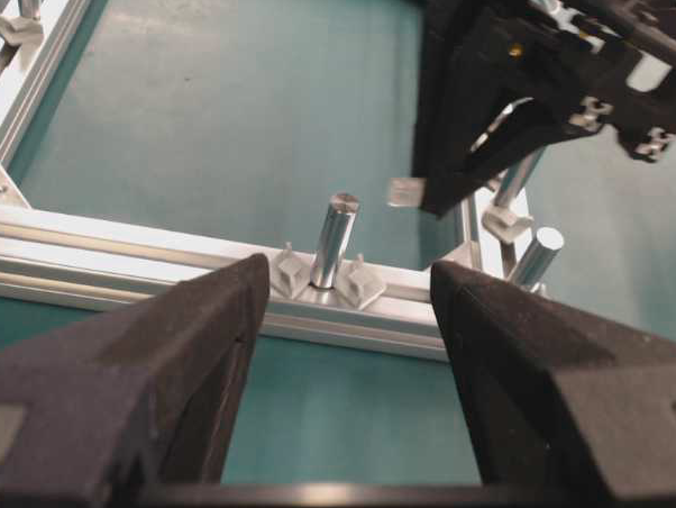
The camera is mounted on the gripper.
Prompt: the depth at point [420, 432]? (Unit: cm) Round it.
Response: About 32cm

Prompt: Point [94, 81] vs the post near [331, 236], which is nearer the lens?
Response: The post near [331, 236]

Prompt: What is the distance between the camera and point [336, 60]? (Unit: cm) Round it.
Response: About 48cm

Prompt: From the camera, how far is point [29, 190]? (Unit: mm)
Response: About 359mm

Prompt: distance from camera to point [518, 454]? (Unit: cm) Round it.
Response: About 11cm

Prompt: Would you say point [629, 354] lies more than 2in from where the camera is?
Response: Yes

